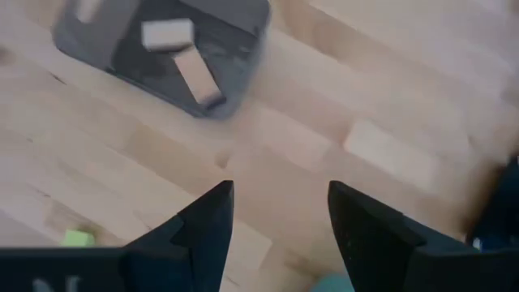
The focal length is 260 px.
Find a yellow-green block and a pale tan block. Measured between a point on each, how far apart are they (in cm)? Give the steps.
Yellow-green block: at (78, 238), depth ≈ 32.6 cm
Pale tan block: at (190, 62), depth ≈ 30.6 cm
Offset in the image plane ≈ 26.0 cm
Depth offset = 32.6 - 30.6 = 2.0 cm
Distance = √(offset in the image plane² + depth offset²) = √(26.0² + 2.0²) = 26.1 cm
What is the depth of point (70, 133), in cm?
35.1
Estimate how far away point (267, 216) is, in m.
0.33
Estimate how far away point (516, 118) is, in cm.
30.6
